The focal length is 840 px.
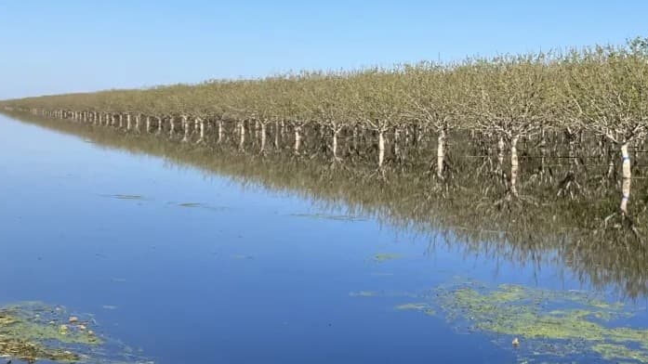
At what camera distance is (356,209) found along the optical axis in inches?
1258

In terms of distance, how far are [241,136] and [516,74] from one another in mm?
35241

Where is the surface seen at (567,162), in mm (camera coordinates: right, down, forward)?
(16194, -1322, 54256)

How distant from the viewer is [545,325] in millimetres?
14628

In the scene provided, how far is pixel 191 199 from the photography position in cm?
3540

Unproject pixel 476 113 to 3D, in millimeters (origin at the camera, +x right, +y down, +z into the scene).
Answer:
(9065, -4054, 48916)

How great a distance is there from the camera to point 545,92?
155ft

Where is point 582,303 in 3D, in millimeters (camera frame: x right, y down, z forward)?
(5189, 2438, 16427)

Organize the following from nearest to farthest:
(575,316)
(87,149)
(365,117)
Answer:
1. (575,316)
2. (365,117)
3. (87,149)

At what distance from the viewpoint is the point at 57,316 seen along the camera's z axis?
15410 millimetres

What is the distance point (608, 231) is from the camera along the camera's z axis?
25070 mm

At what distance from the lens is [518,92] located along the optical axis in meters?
46.9

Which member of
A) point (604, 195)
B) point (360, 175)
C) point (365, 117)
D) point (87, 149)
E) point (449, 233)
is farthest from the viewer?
point (87, 149)

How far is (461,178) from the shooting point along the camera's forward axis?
43462 mm

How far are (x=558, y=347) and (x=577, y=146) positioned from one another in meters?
50.8

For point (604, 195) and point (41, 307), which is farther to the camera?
point (604, 195)

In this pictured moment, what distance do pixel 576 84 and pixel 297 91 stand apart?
3544cm

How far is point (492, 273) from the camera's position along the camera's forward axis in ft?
64.4

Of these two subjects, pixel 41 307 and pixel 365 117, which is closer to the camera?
pixel 41 307

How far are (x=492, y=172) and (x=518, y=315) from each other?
32529 millimetres

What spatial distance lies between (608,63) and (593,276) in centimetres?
3118

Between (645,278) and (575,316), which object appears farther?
(645,278)

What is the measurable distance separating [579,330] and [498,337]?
1.58 meters
